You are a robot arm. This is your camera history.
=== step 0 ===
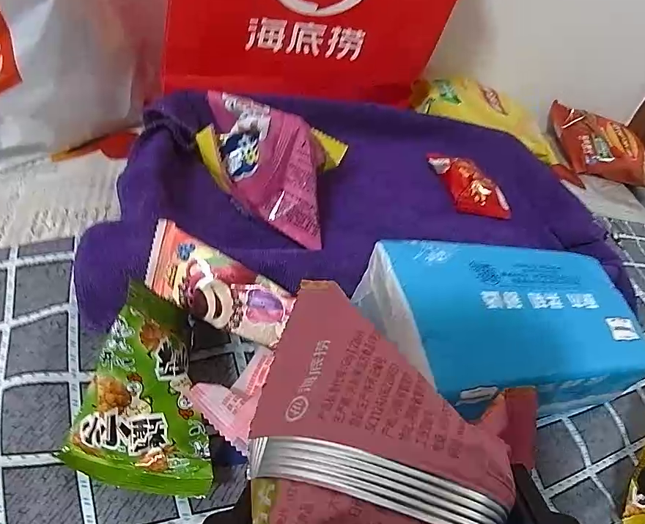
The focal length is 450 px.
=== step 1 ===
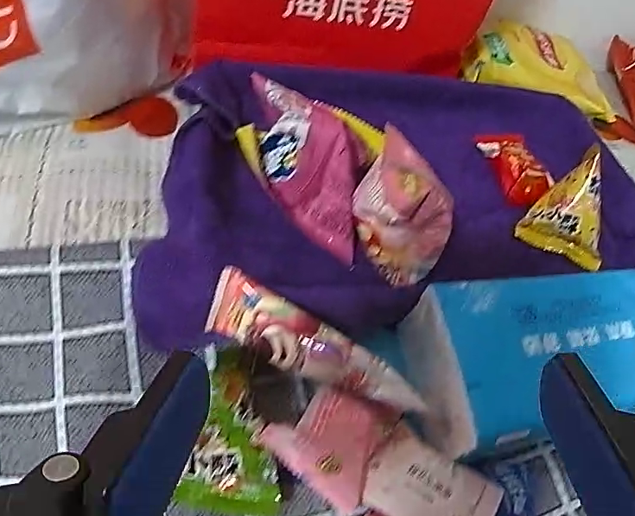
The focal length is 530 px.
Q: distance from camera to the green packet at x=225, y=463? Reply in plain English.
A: As far as I can tell, the green packet at x=225, y=463 is 224 millimeters from the camera.
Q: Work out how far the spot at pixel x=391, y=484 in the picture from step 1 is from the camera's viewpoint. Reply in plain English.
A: From the lens, the spot at pixel x=391, y=484 in the picture from step 1 is about 235 millimeters away.
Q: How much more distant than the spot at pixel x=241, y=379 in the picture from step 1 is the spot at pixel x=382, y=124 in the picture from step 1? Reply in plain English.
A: How much farther the spot at pixel x=382, y=124 in the picture from step 1 is than the spot at pixel x=241, y=379 in the picture from step 1 from the camera: 183 millimeters.
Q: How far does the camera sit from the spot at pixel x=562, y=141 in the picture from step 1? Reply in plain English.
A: The scene depth at the spot at pixel x=562, y=141 in the picture from step 1 is 428 millimeters.
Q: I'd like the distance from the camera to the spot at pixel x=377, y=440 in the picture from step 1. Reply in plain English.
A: Relative to the camera, the spot at pixel x=377, y=440 in the picture from step 1 sits at a depth of 246 millimeters.
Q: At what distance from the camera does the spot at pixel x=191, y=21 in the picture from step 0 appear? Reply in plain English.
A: The spot at pixel x=191, y=21 in the picture from step 0 is at a depth of 311 millimeters.
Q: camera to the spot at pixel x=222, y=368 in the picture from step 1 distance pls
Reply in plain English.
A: As far as I can tell, the spot at pixel x=222, y=368 in the picture from step 1 is 220 millimeters from the camera.
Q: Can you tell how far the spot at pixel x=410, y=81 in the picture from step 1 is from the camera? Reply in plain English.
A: The z-distance from the camera to the spot at pixel x=410, y=81 in the picture from step 1 is 411 millimeters.
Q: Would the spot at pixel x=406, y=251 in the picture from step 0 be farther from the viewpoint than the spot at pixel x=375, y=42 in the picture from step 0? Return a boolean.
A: False
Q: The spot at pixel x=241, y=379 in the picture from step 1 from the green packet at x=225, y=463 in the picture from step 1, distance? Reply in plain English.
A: The segment joining the spot at pixel x=241, y=379 in the picture from step 1 and the green packet at x=225, y=463 in the picture from step 1 has a length of 40 millimeters.
